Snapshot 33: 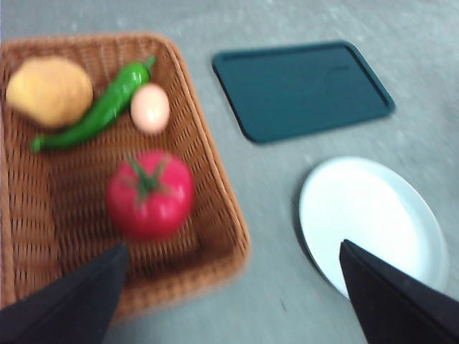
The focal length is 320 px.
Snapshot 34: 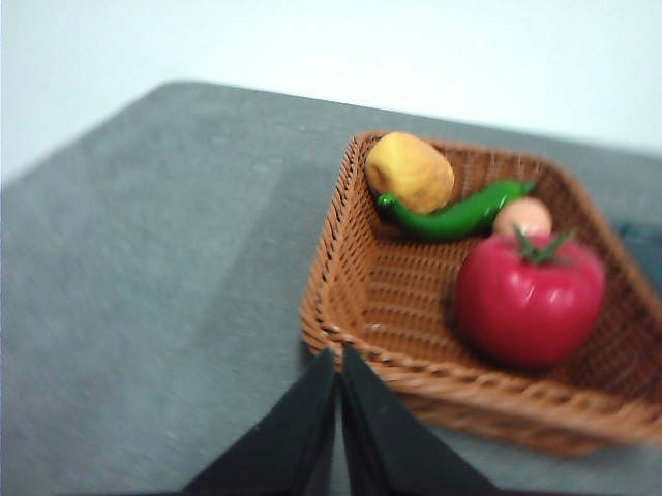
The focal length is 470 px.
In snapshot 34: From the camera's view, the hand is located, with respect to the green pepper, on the left.
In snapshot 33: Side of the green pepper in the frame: left.
